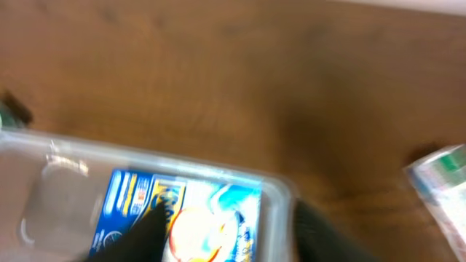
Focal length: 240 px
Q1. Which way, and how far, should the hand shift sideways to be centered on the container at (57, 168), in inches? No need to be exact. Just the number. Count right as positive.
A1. -9

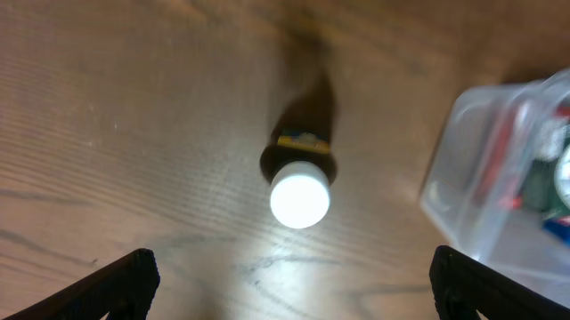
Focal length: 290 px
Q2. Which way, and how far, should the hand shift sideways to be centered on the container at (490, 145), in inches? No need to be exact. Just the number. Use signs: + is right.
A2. 7

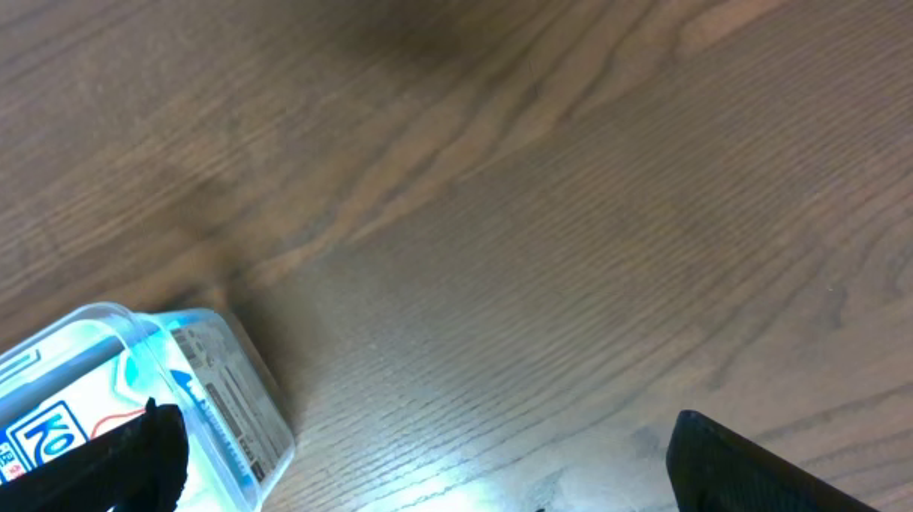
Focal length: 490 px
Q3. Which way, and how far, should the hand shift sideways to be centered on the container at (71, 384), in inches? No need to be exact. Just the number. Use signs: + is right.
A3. -8

